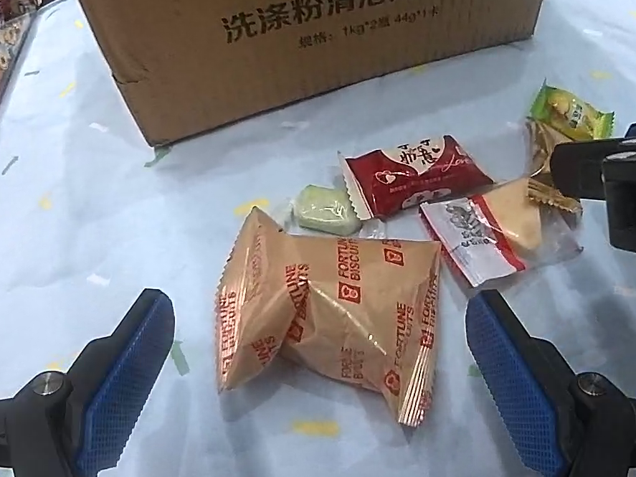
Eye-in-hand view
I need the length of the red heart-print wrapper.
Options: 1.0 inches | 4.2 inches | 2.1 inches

2.1 inches

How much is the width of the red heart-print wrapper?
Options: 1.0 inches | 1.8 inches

1.0 inches

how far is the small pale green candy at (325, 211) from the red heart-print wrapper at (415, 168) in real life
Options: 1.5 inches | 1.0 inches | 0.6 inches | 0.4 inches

1.5 inches

